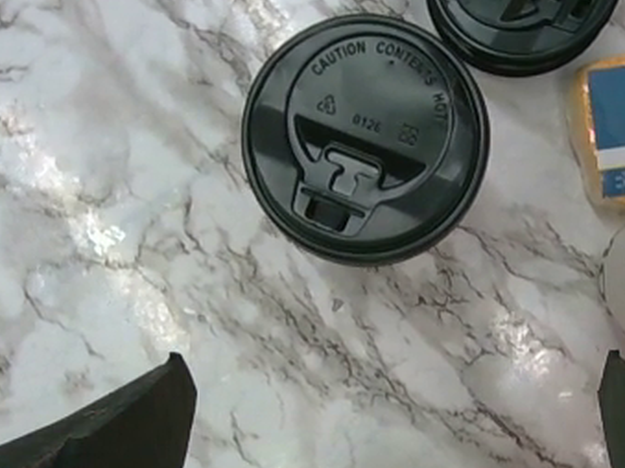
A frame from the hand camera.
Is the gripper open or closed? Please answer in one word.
Open

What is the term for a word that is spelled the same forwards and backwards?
Such a word is called a palindrome.

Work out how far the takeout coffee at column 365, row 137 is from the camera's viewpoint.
25.7 cm or so.

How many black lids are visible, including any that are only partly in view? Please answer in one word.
Two

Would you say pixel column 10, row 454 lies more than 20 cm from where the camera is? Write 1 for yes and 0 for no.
0

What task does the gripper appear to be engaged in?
Reaching toward a lidded cup

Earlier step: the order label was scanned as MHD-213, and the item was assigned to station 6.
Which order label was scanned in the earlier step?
Order label MHD-213

